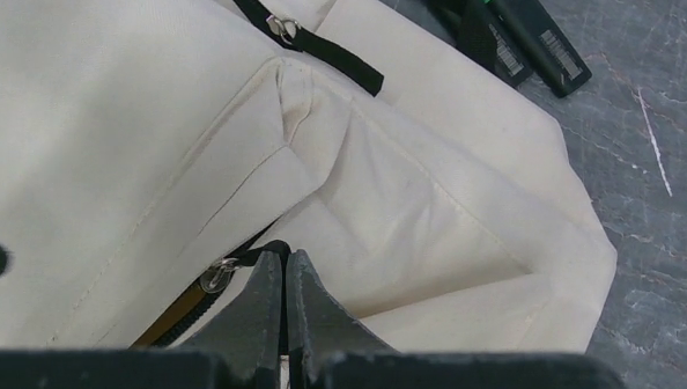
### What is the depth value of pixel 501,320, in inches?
8.7 in

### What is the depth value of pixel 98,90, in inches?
7.4 in

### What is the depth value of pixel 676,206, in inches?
12.7 in

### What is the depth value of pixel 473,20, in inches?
11.8 in

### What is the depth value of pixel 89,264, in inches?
7.2 in

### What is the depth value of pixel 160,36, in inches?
7.5 in

